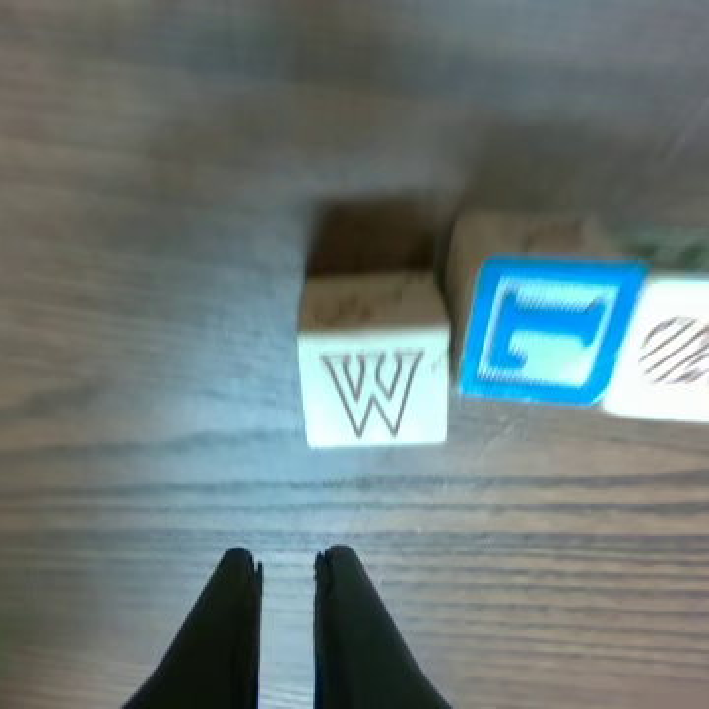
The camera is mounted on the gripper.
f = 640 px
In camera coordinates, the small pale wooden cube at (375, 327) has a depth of 12.7 centimeters.
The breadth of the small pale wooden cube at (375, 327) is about 2.9 centimeters.
